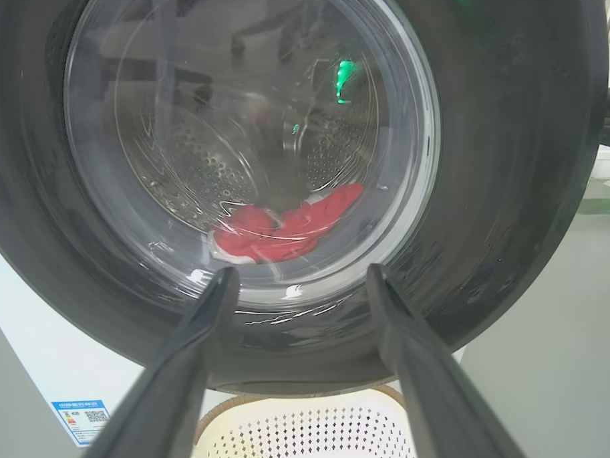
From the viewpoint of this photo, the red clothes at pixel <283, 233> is 414 millimetres away.
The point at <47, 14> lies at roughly 240 millimetres from the camera.
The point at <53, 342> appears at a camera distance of 386 millimetres.
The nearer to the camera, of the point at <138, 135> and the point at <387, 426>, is the point at <138, 135>.
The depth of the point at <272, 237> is 412 millimetres.
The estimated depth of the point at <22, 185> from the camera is 284 millimetres.
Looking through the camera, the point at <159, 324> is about 354 millimetres away.
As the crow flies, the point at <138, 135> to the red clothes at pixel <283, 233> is 191 millimetres.
